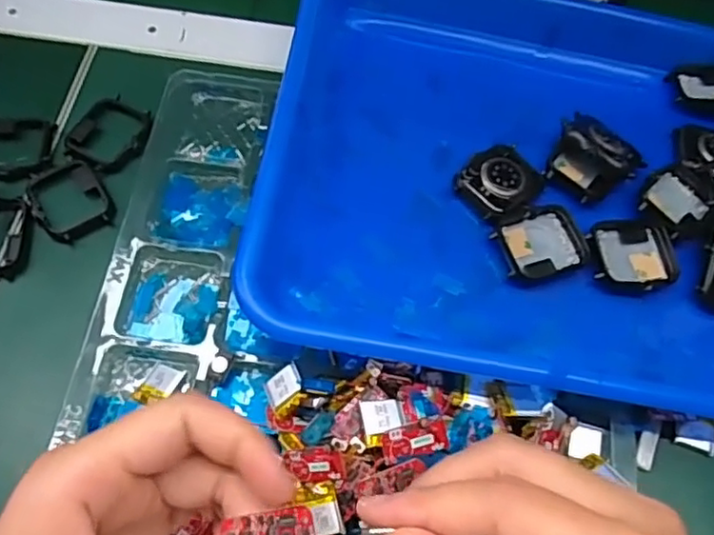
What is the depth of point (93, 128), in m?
0.35
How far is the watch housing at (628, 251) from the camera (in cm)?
32.0
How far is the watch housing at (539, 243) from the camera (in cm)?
31.5
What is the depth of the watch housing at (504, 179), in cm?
32.7
